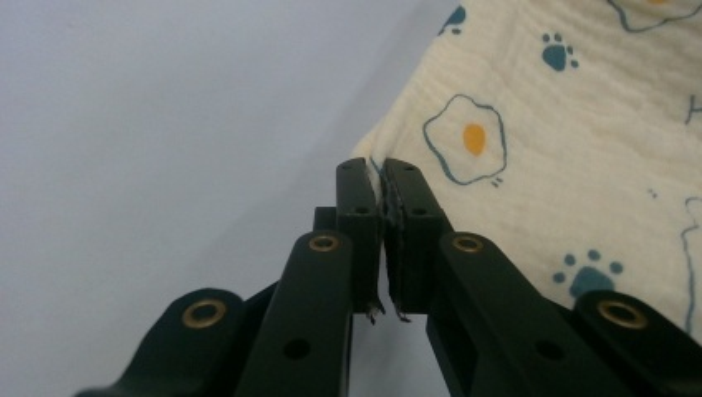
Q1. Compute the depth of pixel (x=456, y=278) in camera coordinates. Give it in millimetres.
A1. 67mm from the camera.

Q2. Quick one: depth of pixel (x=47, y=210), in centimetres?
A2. Pixel (x=47, y=210) sits about 11.4cm away.

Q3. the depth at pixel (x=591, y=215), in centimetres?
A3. I'd estimate 13.8cm.

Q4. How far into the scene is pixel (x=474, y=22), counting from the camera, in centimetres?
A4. 15.7cm.

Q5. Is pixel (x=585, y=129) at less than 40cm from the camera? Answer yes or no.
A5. Yes.

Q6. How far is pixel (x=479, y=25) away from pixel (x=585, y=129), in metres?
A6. It comes to 0.067m.

